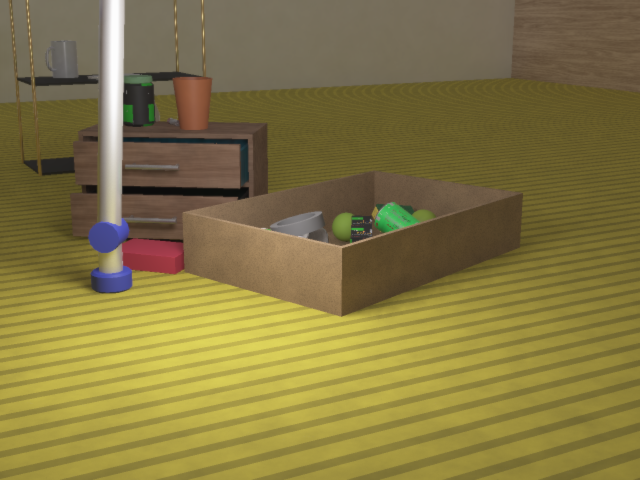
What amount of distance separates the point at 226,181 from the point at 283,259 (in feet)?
1.433

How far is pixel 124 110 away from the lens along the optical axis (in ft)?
7.131

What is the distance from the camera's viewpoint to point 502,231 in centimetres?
193.5

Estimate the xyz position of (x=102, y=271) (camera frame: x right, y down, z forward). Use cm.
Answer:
(-39.6, 5.7, 169.4)

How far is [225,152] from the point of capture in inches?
78.68

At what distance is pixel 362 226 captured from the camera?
1778mm

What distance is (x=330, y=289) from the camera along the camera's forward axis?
157.2 cm

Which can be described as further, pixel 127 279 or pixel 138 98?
pixel 138 98

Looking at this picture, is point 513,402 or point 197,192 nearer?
point 513,402

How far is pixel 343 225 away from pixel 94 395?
86.3 centimetres

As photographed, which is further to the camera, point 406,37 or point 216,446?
point 406,37

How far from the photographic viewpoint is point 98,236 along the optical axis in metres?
1.665

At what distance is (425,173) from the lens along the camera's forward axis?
112.23 inches

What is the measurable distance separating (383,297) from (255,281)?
0.235 meters

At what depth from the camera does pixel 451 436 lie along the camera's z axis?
114.0 centimetres

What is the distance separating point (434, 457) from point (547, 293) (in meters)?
0.685

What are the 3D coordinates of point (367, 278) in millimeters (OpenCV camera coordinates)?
(82, 66, 1605)
